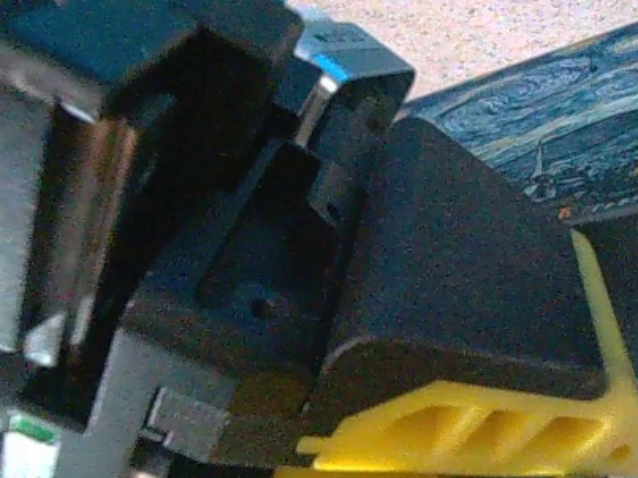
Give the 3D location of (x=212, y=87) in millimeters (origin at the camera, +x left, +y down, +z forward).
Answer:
(12, -17, 72)

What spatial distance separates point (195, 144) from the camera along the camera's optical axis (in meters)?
0.075

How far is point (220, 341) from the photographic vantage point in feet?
0.206

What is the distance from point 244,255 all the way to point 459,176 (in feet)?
0.129

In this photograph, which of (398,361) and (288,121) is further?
(288,121)

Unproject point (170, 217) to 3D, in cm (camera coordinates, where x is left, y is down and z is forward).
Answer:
(1.7, -0.2, 7.4)

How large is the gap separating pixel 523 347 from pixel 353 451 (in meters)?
0.024

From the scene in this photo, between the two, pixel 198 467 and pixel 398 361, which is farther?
pixel 198 467

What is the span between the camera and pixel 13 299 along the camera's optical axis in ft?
0.210

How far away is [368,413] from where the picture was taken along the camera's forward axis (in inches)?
2.76

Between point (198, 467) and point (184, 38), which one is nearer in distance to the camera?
point (184, 38)

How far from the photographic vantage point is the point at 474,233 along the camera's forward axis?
0.085 meters

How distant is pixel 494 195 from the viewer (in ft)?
0.318

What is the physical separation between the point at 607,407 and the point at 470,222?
3.1 centimetres

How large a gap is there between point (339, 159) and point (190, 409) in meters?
0.046

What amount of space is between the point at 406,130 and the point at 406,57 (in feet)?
1.041

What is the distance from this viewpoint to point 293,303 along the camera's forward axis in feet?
0.233

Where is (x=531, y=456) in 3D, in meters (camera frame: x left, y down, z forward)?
(-0.031, 0.031, 0.085)

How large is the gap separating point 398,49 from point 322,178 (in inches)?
13.72

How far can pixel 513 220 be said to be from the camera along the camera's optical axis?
0.305 feet

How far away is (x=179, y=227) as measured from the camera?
0.071 metres
